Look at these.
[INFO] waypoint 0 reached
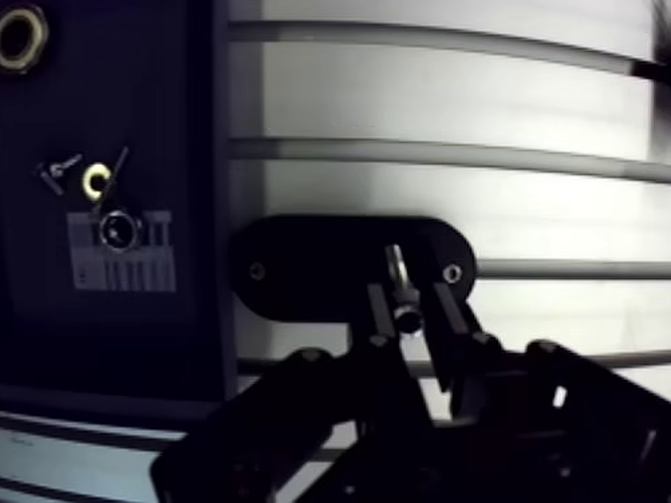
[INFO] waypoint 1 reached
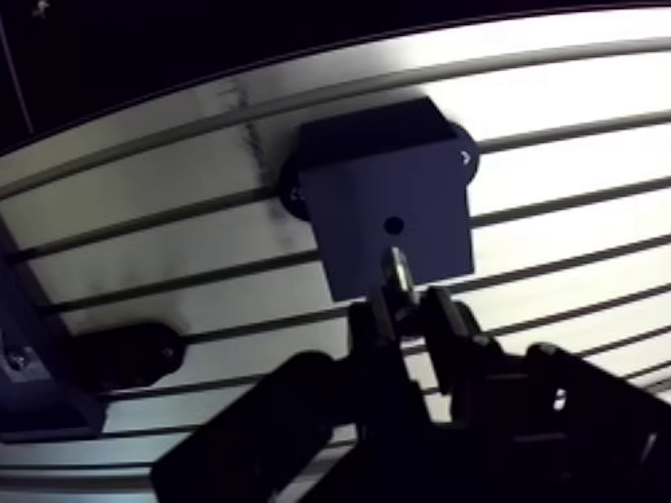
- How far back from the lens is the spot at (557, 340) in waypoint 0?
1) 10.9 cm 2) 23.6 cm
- 2) 23.6 cm
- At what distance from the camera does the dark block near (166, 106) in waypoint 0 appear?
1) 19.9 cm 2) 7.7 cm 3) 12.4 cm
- 1) 19.9 cm
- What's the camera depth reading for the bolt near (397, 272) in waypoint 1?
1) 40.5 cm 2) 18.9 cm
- 2) 18.9 cm
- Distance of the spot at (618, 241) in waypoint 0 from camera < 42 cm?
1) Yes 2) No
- 1) Yes
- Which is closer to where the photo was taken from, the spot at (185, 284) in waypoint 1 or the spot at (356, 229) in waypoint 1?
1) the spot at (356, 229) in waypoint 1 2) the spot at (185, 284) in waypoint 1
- 1) the spot at (356, 229) in waypoint 1
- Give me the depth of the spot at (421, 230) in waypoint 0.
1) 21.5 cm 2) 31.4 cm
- 1) 21.5 cm
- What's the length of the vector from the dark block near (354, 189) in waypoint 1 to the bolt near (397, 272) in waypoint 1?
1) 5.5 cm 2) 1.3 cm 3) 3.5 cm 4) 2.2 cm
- 1) 5.5 cm
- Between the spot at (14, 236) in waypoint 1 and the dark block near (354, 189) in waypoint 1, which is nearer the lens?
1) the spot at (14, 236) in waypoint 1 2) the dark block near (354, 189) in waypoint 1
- 2) the dark block near (354, 189) in waypoint 1
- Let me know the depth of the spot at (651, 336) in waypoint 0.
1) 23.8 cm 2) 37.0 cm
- 1) 23.8 cm
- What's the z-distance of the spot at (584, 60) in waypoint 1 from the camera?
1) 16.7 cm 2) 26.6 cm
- 2) 26.6 cm
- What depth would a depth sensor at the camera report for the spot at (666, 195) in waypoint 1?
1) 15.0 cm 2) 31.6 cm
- 2) 31.6 cm
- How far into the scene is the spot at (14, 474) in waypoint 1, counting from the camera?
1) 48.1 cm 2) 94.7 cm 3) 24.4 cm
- 1) 48.1 cm
